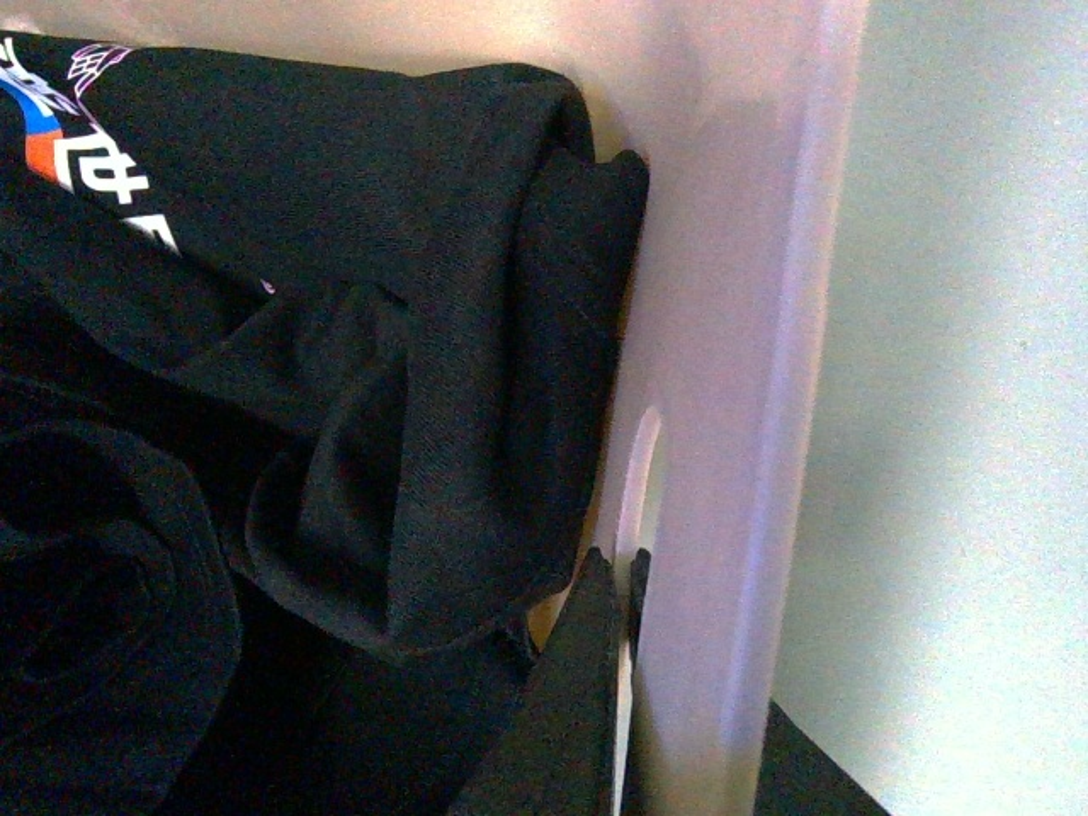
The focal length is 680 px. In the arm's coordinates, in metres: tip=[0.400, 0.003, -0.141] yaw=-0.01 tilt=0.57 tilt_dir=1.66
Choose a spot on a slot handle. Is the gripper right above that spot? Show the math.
Slot handle: pixel (638, 478)
Spot straight below the gripper: (595, 546)
Error right in the image ≈ 0.006 m
Error up in the image ≈ 0.013 m
Image right, in the arm's axes = (cos(yaw), sin(yaw)) = (cos(-0.01), sin(-0.01)) = (1.000, -0.010)
Image up, in the arm's axes = (-sin(yaw), cos(yaw)) = (0.010, 1.000)
Move = error right × image right + error up × image up = 0.006 × (1.000, -0.010) + 0.013 × (0.010, 1.000) = (0.006, 0.013) m
Target = tip + move = (0.400, 0.003) + (0.006, 0.013) = (0.406, 0.016) m
Distance to move = √(0.006² + 0.013²) = 0.014 m
Lined up (within 0.02 m)? 0.014 < 0.02, so yes
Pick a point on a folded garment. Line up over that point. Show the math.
Folded garment: pixel (257, 340)
Spot straight below the gripper: (595, 546)
Error right in the image ≈ -0.105 m
Error up in the image ≈ 0.049 m
Image right, in the arm's axes = (cos(yaw), sin(yaw)) = (cos(-0.01), sin(-0.01)) = (1.000, -0.010)
Image up, in the arm's axes = (-sin(yaw), cos(yaw)) = (0.010, 1.000)
Move = error right × image right + error up × image up = -0.105 × (1.000, -0.010) + 0.049 × (0.010, 1.000) = (-0.105, 0.050) m
Target = tip + move = (0.400, 0.003) + (-0.105, 0.050) = (0.295, 0.053) m
Distance to move = √((-0.105)² + 0.050²) = 0.116 m
Lined up already (within 0.02 m)? 0.116 ≥ 0.02, so no
